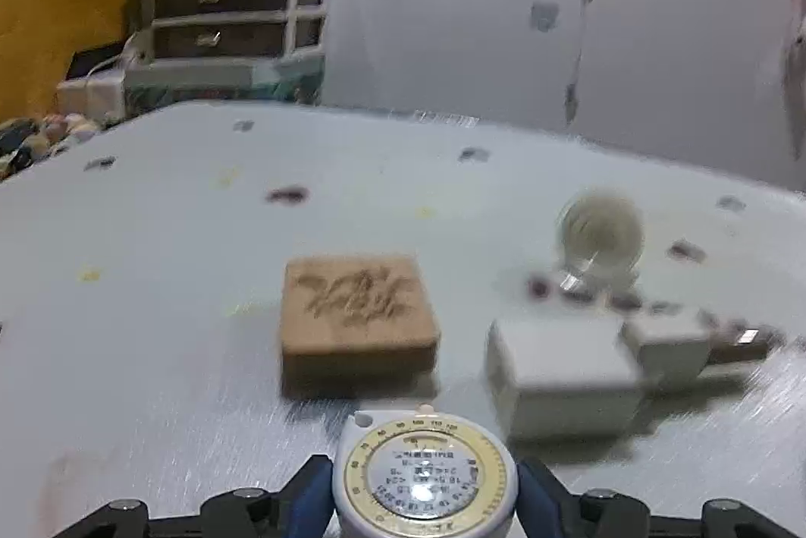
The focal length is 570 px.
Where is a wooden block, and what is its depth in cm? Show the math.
Position in the image: (357, 320)
Edge pixels: (279, 328), (437, 322)
Apparent span = √((437 − 279)² + (328 − 322)²) = 158 px
Physical span ≈ 6.5 cm
Depth = focal length × physical span ÷ apparent span = 570 × 6.5 ÷ 158 = 23.4 cm
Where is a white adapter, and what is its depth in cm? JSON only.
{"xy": [568, 383], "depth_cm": 19.8}
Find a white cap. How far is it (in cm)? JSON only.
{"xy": [602, 239], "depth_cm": 31.3}
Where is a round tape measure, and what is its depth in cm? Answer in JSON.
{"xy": [425, 486], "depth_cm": 13.0}
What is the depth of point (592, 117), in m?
1.090
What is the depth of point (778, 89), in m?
0.932
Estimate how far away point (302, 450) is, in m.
0.197
